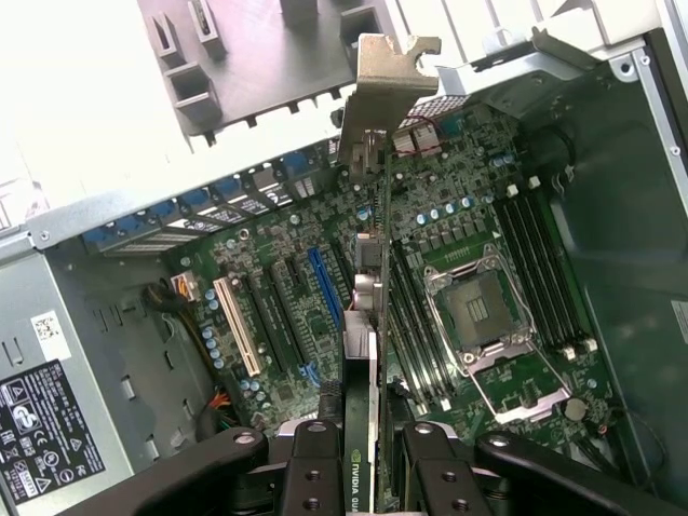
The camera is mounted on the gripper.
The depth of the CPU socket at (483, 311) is 37.0 cm.
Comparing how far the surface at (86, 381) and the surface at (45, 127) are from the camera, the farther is the surface at (45, 127).
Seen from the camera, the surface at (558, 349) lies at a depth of 36.7 cm.
